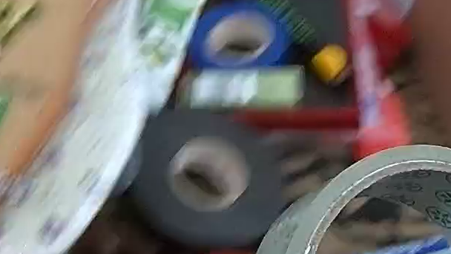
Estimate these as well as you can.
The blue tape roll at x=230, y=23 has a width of 2.2 in.
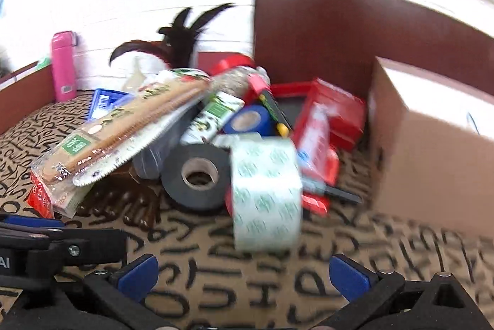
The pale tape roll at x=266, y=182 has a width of 1.8 in.
